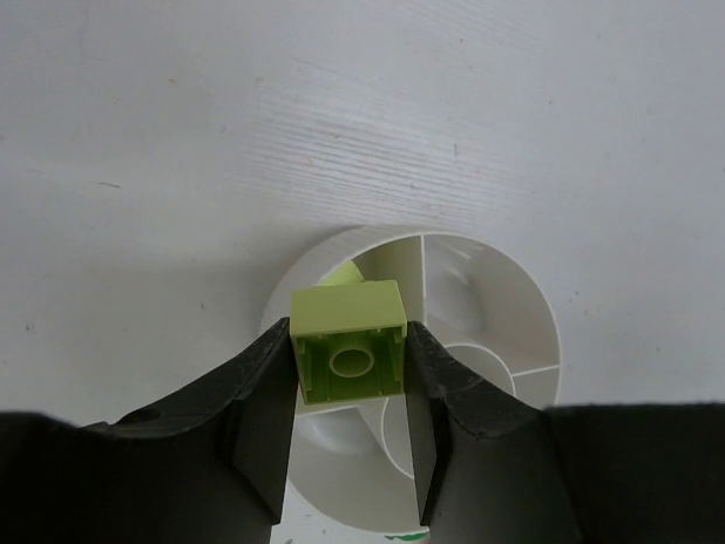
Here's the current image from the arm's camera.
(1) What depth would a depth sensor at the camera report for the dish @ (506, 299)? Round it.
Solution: About 0.24 meters.
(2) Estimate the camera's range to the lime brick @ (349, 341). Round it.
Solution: Depth: 0.14 meters.
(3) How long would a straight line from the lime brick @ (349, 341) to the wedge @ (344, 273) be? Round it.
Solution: Somewhere around 0.08 meters.
